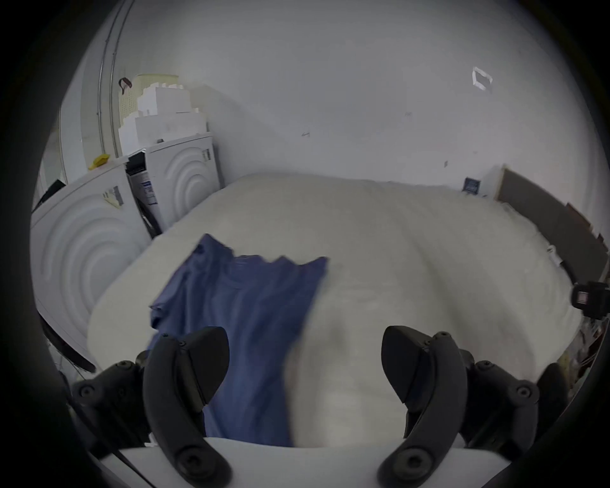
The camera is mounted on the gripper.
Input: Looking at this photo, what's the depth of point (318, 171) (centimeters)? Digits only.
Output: 111.9
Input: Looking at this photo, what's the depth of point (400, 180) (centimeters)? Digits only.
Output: 107.1
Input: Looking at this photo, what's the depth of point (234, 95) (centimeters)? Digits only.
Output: 85.2
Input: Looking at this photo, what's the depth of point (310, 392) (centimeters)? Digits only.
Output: 19.6
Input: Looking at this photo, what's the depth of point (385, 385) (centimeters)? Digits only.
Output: 19.1
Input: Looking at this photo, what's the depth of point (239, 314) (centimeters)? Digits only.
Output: 28.1
